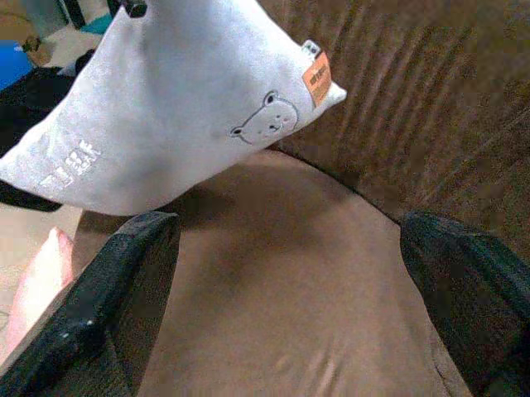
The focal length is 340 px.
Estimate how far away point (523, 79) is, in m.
0.416
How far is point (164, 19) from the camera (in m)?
0.290
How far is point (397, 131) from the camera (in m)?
0.539
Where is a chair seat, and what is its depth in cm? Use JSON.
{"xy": [295, 301], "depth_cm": 47.9}
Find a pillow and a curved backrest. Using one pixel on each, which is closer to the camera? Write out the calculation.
Pillow: pixel (188, 87), depth ≈ 33.7 cm
Curved backrest: pixel (427, 132), depth ≈ 50.5 cm
Comparison: 33.7 < 50.5
Answer: pillow
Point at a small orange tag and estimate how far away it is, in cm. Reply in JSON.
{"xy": [317, 76], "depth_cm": 38.4}
